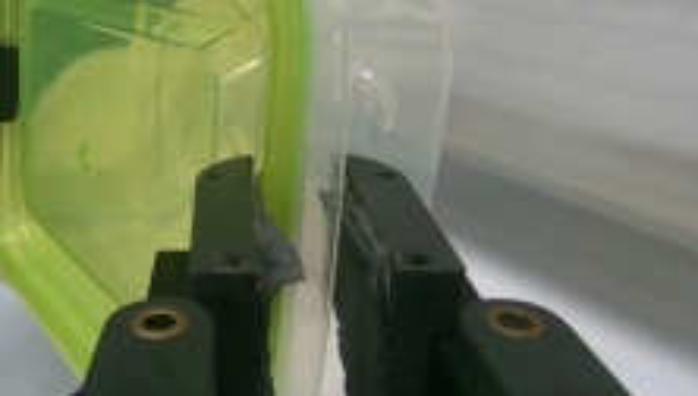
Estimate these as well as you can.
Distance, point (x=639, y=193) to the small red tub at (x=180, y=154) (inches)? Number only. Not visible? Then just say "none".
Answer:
none
